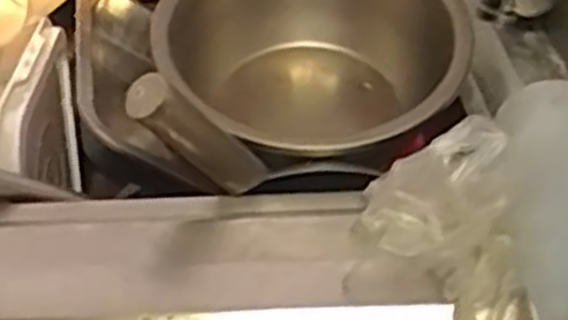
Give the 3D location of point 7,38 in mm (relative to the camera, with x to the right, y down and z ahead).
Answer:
(-235, -103, 758)

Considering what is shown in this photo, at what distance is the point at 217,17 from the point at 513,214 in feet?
1.193

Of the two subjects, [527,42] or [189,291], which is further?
[527,42]

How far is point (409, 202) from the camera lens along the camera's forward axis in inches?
21.42

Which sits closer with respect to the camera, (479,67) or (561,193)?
(561,193)

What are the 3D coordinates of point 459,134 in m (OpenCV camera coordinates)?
(0.102, -0.015, 0.536)

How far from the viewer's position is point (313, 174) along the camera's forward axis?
25.12 inches

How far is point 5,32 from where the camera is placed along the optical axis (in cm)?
75.9

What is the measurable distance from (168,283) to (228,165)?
98 millimetres

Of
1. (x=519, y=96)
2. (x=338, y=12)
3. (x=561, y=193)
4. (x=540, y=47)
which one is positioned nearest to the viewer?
(x=561, y=193)

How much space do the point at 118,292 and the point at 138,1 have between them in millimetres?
417

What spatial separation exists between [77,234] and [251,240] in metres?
0.111

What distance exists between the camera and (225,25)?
0.793 meters

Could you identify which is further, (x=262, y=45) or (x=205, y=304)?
(x=262, y=45)

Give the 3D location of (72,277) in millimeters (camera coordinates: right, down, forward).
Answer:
(-127, 71, 536)

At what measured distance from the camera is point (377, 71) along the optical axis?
0.832m

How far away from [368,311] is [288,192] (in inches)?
5.24

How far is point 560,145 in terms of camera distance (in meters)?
0.531

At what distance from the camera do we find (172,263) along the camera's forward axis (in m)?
0.548

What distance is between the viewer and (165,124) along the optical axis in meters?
0.553

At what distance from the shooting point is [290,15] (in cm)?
78.4

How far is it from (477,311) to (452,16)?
31.5 centimetres

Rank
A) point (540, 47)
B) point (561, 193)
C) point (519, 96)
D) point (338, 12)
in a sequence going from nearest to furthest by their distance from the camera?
point (561, 193) < point (519, 96) < point (540, 47) < point (338, 12)
